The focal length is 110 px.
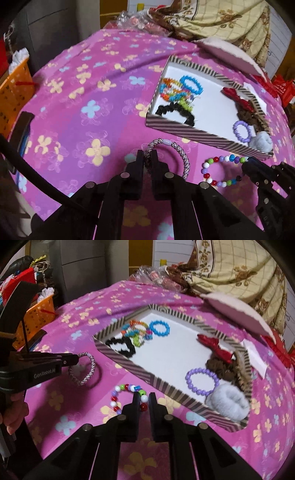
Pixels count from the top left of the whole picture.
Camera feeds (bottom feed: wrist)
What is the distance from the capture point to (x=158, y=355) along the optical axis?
23.2 cm

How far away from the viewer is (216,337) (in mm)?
262

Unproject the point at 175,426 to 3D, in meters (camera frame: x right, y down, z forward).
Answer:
(0.023, 0.040, 0.066)

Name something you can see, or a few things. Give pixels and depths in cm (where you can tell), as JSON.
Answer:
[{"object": "box lid", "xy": [237, 312]}, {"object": "striped box", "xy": [140, 371], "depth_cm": 17.8}, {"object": "multicoloured bead bracelet", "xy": [127, 387]}, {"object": "patterned blanket", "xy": [230, 268]}, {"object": "purple bead bracelet", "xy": [202, 381]}, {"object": "black scrunchie", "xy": [129, 345], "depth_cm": 23.4}]

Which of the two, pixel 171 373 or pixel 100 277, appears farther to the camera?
pixel 100 277

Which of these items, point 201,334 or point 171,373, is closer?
point 171,373

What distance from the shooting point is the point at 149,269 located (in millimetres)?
663

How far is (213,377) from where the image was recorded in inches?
7.72

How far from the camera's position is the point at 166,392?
0.17 m

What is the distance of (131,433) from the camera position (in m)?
0.06

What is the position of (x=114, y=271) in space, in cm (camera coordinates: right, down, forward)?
(-40.0, -136.0, 117.0)

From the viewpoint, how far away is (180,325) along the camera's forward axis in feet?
1.01

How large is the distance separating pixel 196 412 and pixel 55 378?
0.28m

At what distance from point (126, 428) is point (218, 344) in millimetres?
318

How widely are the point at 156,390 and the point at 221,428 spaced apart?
140mm

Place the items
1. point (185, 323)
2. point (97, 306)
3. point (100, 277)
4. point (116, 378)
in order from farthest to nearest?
point (100, 277), point (97, 306), point (185, 323), point (116, 378)

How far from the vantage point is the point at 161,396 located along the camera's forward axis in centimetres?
17.9

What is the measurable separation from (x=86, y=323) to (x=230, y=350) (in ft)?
1.48
